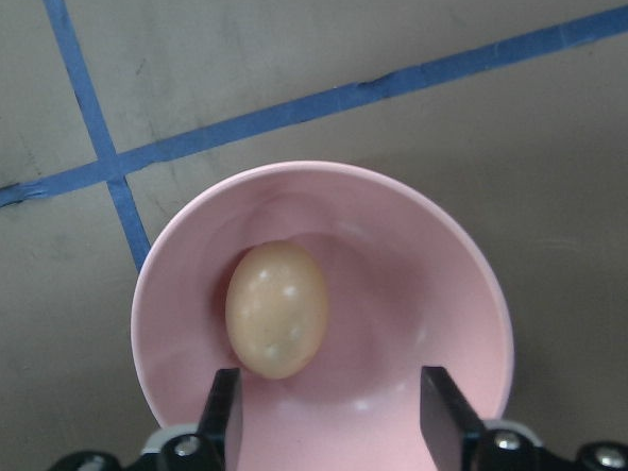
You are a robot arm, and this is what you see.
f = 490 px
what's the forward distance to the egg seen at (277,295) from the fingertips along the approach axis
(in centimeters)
3.7 cm

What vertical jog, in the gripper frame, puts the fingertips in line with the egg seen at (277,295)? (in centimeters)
up by 2.3 cm

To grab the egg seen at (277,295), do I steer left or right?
left

